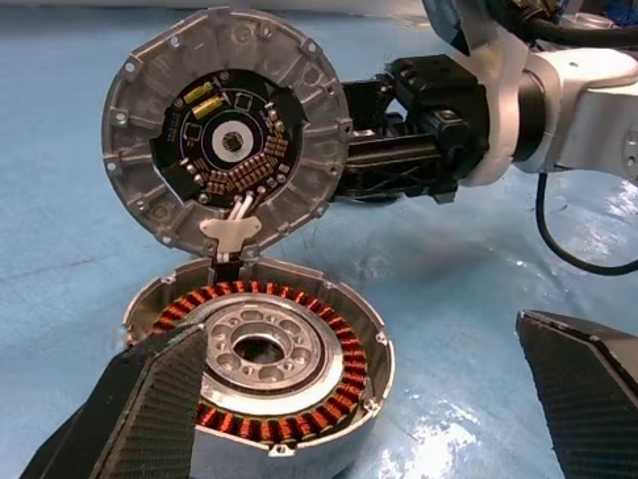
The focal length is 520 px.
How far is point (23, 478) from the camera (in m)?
0.063
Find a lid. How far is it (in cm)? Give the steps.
Pixel: (226, 120)
Edges: (121, 200), (331, 67)
Size in the image = √((331 - 121)² + (200 - 67)²) = 249 px
Real size ≈ 8.7 cm
Depth = focal length · real size / size in the image = 520 · 8.7 / 249 = 18.2 cm
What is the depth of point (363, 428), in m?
0.151
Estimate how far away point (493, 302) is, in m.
0.264
